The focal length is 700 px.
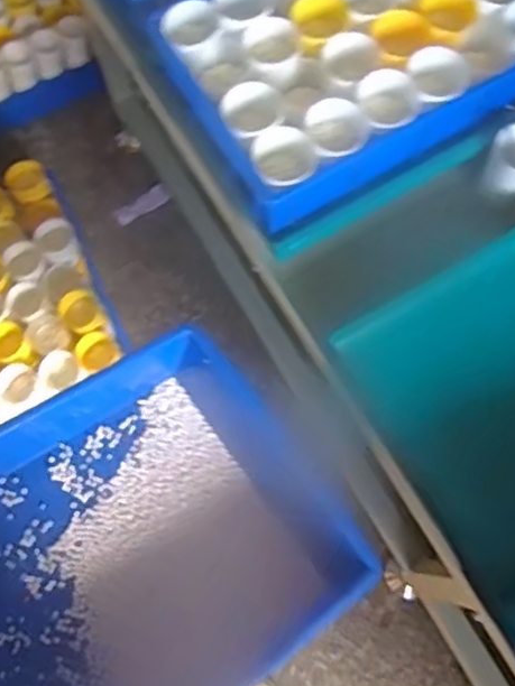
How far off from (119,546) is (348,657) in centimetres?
71.1

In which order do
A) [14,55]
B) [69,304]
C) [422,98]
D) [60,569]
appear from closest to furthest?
[60,569], [422,98], [69,304], [14,55]

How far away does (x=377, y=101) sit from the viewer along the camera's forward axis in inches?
28.06

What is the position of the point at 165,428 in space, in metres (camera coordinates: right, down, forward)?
(-0.090, 0.082, 0.684)

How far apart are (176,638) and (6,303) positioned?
661mm

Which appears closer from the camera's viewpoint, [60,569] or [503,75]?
[60,569]

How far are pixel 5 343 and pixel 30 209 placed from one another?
0.232 m

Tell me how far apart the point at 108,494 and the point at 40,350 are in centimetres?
51.3

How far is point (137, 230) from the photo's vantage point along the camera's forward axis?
1.415 metres

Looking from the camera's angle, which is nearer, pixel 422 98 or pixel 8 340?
pixel 422 98

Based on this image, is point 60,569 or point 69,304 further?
point 69,304

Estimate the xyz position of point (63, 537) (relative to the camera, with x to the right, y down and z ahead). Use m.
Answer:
(-0.168, 0.167, 0.616)

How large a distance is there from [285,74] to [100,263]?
2.523 feet

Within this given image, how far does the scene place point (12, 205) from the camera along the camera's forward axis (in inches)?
45.07

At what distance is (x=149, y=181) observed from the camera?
1.410 m

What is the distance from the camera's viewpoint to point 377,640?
47.23 inches

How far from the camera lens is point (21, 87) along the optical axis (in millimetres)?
1382

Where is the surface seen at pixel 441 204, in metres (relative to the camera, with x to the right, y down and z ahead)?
(0.233, -0.177, 0.878)

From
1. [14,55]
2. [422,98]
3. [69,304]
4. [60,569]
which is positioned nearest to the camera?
[60,569]

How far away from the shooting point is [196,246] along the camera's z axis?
1.397 metres

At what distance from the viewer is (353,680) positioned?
3.905 feet

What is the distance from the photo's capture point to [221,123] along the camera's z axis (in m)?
0.720

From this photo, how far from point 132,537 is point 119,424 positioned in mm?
105
